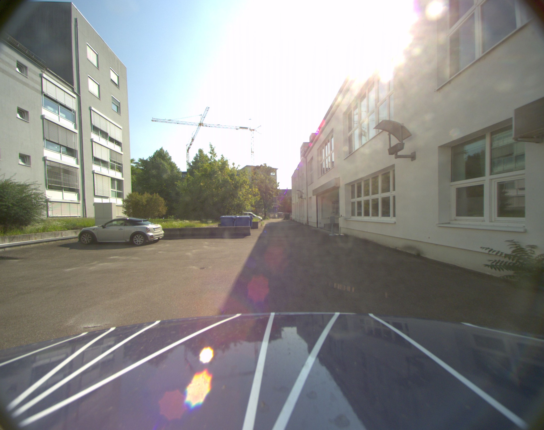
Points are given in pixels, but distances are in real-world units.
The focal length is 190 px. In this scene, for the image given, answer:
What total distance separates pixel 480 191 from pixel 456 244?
1.32 meters

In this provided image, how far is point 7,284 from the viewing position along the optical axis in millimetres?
4810

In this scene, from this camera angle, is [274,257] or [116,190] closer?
[274,257]

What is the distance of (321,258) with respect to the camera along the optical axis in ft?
21.8

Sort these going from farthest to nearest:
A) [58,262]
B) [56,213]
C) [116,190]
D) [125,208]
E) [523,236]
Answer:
[116,190], [125,208], [56,213], [58,262], [523,236]

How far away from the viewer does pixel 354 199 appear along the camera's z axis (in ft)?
38.0

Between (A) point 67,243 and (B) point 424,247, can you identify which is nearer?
(B) point 424,247

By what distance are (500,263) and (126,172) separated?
3067 centimetres

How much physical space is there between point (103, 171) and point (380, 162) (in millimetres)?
25419

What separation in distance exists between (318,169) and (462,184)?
44.4 feet

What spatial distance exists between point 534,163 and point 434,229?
93.3 inches

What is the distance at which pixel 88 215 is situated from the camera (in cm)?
1790

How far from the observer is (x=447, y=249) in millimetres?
4842

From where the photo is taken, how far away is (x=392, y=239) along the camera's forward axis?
7.11 m

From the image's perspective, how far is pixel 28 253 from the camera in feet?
25.5

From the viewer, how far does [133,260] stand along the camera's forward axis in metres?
7.04

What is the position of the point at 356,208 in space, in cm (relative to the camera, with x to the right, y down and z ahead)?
(472, -47, 1078)

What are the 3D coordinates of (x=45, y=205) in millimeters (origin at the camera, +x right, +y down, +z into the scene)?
(-10784, -570, 9032)

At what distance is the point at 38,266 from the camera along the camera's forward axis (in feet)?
21.1

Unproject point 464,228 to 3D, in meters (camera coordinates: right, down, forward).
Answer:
(4.76, 0.29, 4.75)

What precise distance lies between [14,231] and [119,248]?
386 cm

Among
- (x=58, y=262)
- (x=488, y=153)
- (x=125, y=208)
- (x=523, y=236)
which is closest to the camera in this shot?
(x=523, y=236)

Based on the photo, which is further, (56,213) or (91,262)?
(56,213)
